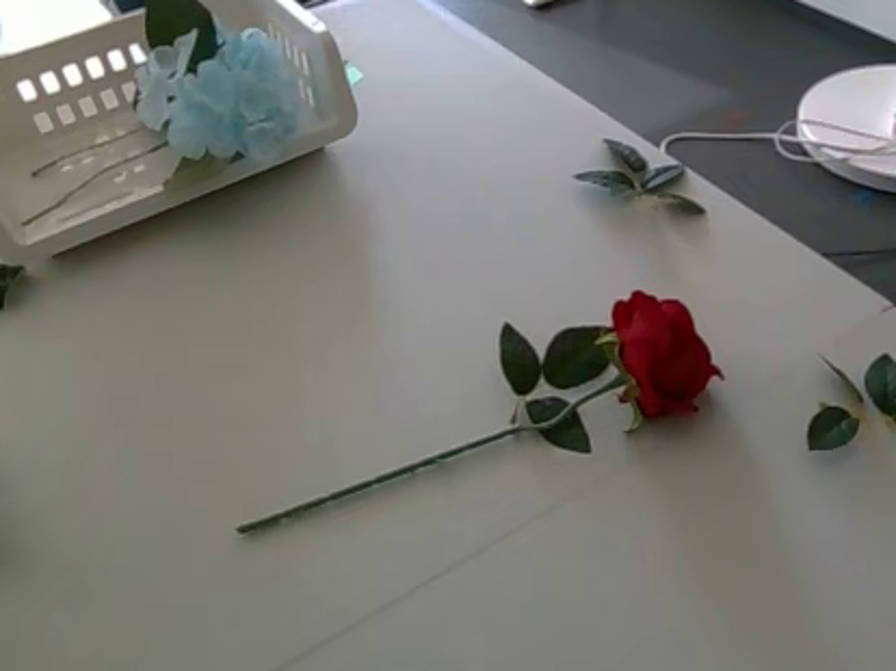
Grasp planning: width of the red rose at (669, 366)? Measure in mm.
54 millimeters.
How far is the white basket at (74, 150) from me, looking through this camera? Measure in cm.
95.1 centimeters.
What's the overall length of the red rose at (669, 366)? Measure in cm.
9.0 centimeters.
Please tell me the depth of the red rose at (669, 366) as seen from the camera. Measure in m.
0.567 meters.
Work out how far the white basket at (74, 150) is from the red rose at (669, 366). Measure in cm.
73.7 centimeters.
